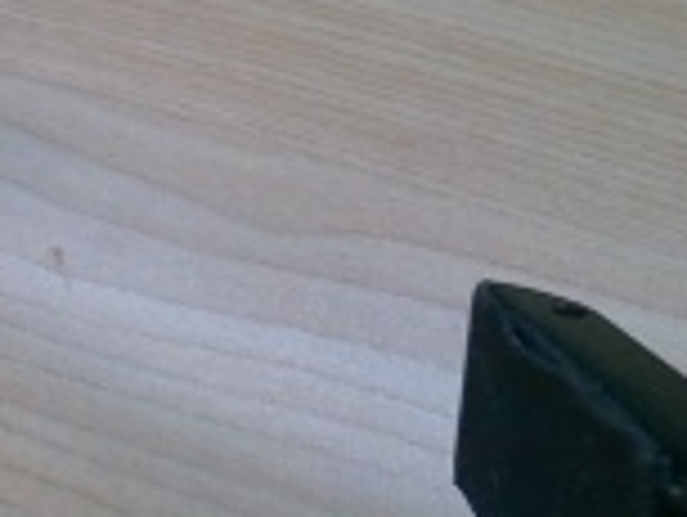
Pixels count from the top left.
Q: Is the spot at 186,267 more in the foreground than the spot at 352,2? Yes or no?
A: yes
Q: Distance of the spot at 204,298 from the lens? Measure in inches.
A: 7.2
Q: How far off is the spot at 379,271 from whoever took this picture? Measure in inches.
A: 7.3
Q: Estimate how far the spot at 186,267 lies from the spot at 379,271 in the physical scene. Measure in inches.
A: 1.4
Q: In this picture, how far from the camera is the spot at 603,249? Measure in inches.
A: 7.4
